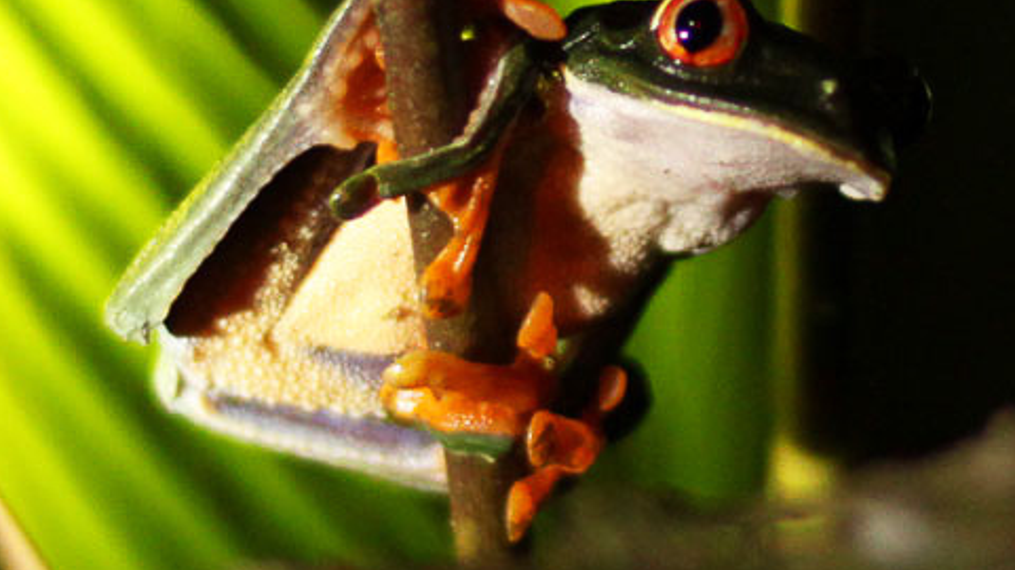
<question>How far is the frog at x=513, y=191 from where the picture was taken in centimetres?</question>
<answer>Roughly 14.4 cm.</answer>
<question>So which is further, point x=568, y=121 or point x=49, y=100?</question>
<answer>Point x=49, y=100.</answer>
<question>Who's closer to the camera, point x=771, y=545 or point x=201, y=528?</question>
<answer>Point x=771, y=545.</answer>
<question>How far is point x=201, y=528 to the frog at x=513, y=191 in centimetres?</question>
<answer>Roughly 5.3 cm.</answer>
